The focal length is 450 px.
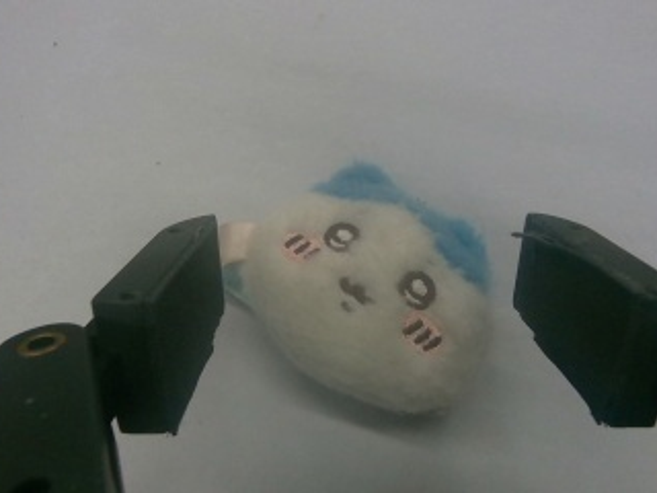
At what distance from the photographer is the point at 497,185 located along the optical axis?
0.469 ft

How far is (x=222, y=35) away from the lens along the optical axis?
0.544ft

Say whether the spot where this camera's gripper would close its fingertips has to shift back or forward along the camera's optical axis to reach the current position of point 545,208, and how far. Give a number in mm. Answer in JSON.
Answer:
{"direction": "forward", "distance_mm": 28}

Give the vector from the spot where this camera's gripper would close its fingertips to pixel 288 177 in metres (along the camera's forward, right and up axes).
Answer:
(0.032, -0.024, 0.029)

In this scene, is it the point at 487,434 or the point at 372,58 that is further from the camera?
the point at 372,58

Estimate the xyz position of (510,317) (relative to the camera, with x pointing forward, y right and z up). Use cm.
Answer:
(12.9, 5.3, -2.1)

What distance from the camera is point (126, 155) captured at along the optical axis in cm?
14.8

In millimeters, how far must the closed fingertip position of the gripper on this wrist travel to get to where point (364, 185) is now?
22

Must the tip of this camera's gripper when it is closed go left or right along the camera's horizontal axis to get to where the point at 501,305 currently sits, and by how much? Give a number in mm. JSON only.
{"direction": "right", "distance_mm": 40}

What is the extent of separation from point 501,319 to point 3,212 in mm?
157

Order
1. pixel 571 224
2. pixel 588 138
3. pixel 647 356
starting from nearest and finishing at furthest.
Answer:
pixel 647 356 < pixel 571 224 < pixel 588 138

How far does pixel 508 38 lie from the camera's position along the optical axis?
163 millimetres

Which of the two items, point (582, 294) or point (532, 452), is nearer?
point (582, 294)

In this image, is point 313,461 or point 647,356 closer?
point 647,356

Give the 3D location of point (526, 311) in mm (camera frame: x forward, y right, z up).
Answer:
(96, 43, -14)

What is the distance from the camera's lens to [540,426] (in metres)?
0.118

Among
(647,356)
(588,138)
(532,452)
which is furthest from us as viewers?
(588,138)

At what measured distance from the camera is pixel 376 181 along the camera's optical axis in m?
0.118

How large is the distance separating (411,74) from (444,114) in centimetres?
2.0

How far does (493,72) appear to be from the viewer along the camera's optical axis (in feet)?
0.518

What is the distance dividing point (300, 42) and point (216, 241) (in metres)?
0.097

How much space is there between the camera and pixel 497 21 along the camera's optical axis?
0.544ft

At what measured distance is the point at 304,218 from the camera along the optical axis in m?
0.109

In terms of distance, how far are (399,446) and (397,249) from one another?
0.055m

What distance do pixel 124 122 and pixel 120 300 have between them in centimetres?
10.7

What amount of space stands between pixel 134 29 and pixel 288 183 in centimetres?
8.9

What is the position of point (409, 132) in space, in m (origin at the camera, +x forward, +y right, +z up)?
(0.150, 0.027, 0.038)
